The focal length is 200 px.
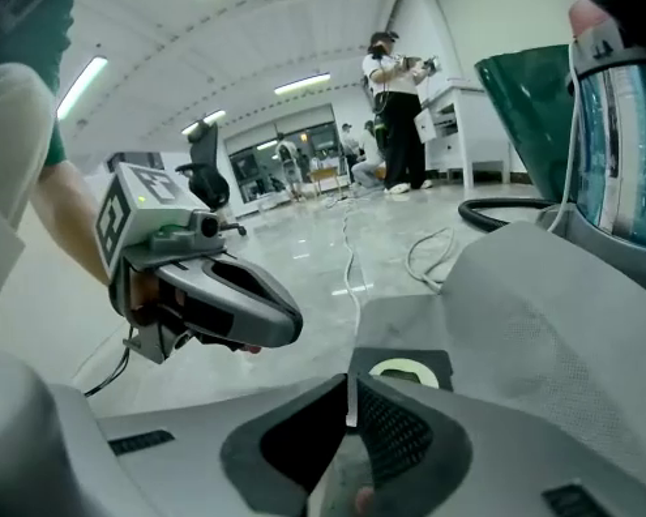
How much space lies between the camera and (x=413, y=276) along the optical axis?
0.319 meters

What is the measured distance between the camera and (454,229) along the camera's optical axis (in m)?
0.482

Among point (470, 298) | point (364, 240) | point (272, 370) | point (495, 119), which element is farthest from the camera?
point (495, 119)

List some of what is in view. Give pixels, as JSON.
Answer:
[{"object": "ring", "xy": [396, 371]}]

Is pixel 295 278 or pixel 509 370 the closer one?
pixel 509 370

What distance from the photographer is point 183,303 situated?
0.388 feet

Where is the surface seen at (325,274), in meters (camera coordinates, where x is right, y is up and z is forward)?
(0.005, -0.035, 0.430)

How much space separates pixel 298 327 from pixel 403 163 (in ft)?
5.878

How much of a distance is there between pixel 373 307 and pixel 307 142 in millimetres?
6222

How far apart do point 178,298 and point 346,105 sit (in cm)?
639.5

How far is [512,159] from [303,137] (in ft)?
18.075

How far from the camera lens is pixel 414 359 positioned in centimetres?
16.2

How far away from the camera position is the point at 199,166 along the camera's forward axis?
1.344 meters

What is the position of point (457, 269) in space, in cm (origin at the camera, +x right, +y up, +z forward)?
(16.7, -1.1, 21.3)

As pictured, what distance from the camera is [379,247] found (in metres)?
0.501

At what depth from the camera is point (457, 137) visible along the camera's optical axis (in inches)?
45.73

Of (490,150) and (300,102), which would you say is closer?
(490,150)

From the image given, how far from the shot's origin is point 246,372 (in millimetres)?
223
